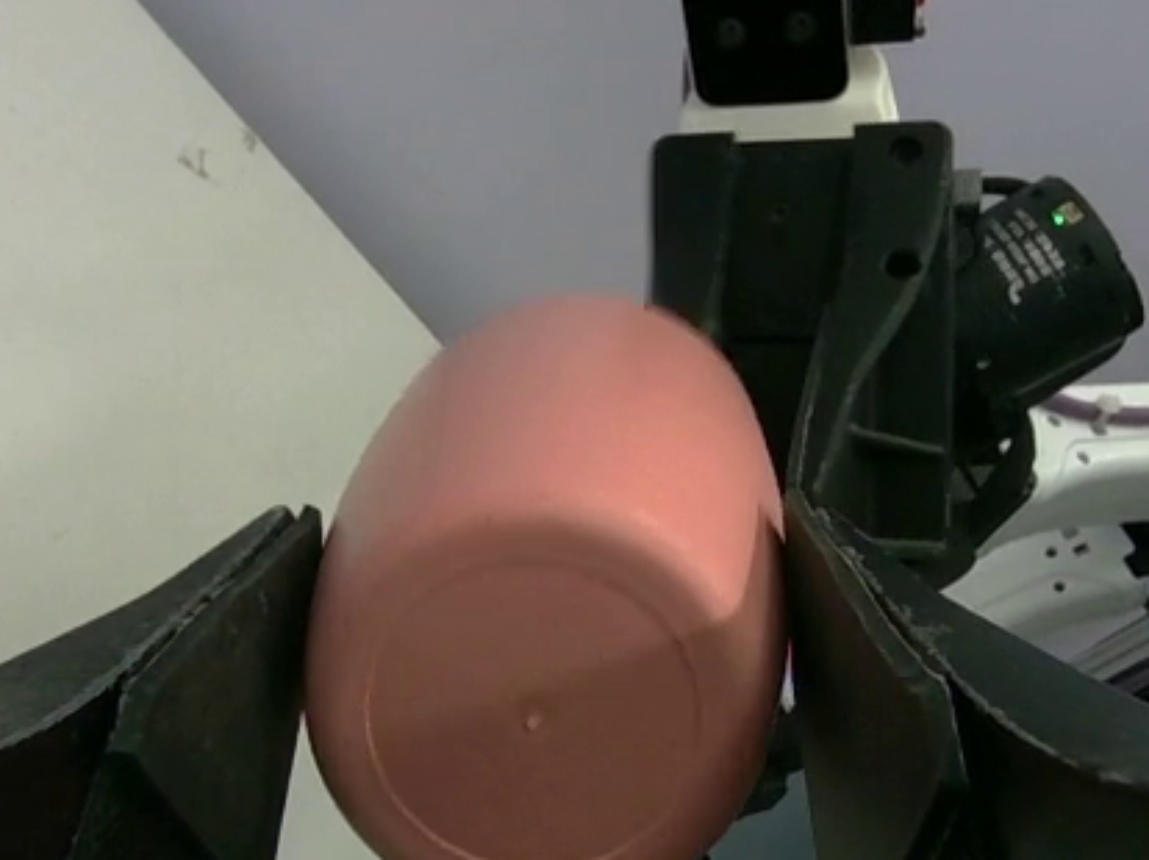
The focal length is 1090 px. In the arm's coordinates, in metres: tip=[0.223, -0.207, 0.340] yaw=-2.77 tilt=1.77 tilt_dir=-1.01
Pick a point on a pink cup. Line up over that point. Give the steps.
Pink cup: pixel (548, 656)
Going straight down, the gripper lands at: (545, 581)
Offset right in the image ≈ -0.008 m
Offset up in the image ≈ -0.025 m
Image right, in the arm's axes = (cos(yaw), sin(yaw)) = (cos(-2.77), sin(-2.77)) = (-0.932, -0.363)
Image up, in the arm's axes = (-sin(yaw), cos(yaw)) = (0.363, -0.932)
Move = offset right × image right + offset up × image up = -0.008 × (-0.932, -0.363) + (-0.025) × (0.363, -0.932) = (-0.002, 0.026) m
Target = tip + move = (0.223, -0.207) + (-0.002, 0.026) = (0.221, -0.181) m
Length of the move = √((-0.002)² + 0.026²) = 0.026 m
Lined up already (within 0.02 m)? 0.026 ≥ 0.02, so no
